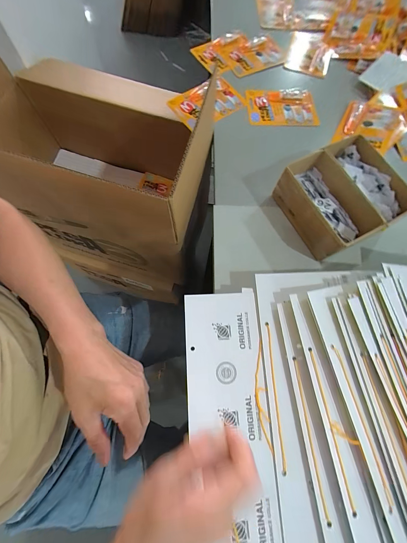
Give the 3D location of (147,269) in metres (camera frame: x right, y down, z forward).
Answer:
(-0.171, -0.007, 0.715)

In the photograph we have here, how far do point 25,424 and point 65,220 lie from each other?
0.385 meters

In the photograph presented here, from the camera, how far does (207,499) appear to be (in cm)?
17.1

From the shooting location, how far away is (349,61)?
556 millimetres

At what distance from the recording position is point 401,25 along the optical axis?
0.551 meters

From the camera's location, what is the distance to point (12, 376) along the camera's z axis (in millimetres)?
266

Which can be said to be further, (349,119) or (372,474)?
(349,119)

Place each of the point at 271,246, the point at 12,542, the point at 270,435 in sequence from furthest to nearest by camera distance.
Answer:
the point at 12,542, the point at 271,246, the point at 270,435

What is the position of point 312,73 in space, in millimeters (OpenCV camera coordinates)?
(258, -471, 555)

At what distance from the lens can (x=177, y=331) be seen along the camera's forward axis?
0.546 metres

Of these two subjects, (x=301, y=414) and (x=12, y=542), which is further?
(x=12, y=542)

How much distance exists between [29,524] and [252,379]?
1.287 ft

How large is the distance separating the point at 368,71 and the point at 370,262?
453mm

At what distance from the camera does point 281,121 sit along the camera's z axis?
506 millimetres

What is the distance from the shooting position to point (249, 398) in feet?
1.026

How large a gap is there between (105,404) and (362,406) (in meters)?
0.310

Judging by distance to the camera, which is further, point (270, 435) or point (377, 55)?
point (377, 55)

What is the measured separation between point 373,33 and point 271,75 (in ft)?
0.872

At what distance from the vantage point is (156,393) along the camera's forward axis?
1005 mm

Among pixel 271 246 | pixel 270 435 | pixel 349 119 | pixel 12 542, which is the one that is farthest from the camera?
pixel 12 542

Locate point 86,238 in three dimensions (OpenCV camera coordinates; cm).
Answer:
(-29.6, -8.3, 59.2)

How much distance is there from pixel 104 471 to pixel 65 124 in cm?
78.9

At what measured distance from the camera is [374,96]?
0.510 m
